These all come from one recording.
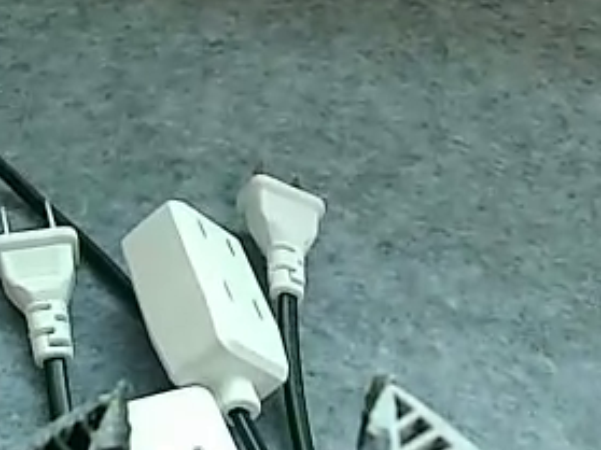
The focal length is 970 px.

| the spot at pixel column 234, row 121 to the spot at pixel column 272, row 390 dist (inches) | 4.6 |
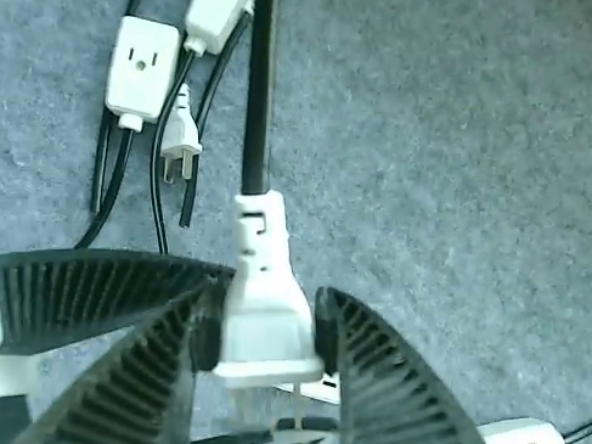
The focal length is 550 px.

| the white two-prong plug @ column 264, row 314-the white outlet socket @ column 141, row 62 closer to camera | white two-prong plug |
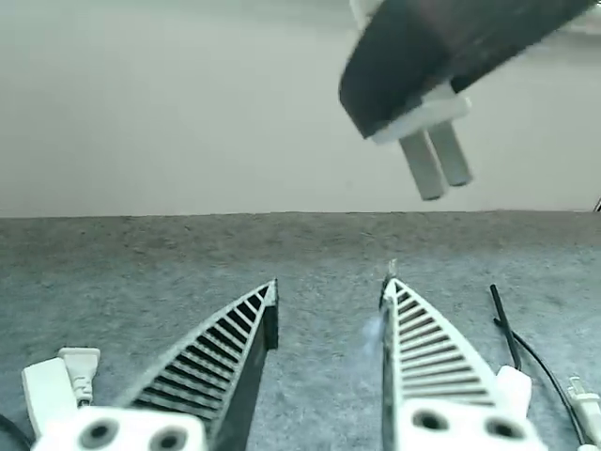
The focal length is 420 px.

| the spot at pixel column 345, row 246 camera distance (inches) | 17.9 |
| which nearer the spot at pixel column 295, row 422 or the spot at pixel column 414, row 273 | spot at pixel column 295, row 422 |
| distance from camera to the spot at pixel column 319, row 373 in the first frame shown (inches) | 9.4 |
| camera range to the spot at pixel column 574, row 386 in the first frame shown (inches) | 9.9 |
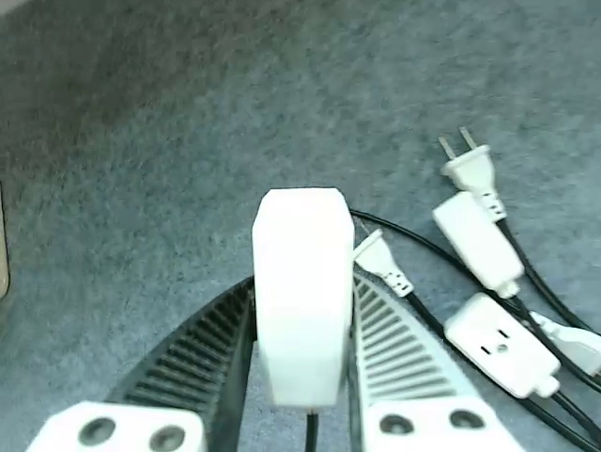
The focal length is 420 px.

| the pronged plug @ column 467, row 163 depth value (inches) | 8.5 |
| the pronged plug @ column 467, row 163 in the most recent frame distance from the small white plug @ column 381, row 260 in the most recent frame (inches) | 2.7 |
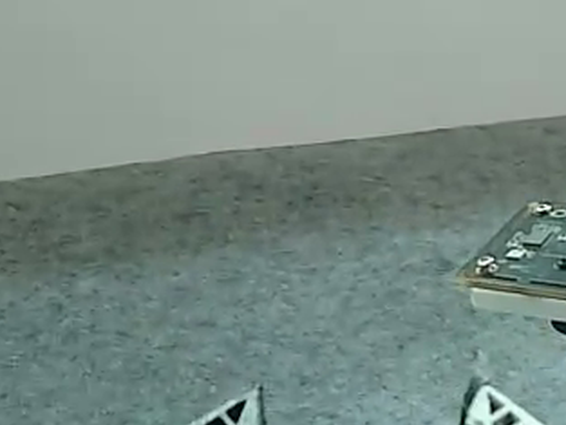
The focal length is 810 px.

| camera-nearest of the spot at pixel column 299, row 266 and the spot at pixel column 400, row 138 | spot at pixel column 299, row 266 |
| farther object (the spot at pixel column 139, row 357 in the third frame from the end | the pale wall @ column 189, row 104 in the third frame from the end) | pale wall @ column 189, row 104 in the third frame from the end |
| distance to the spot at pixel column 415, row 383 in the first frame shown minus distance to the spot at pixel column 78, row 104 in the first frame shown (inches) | -2.2 |
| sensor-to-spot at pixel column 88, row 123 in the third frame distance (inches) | 15.7 |
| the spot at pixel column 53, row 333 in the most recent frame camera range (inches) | 13.3 |
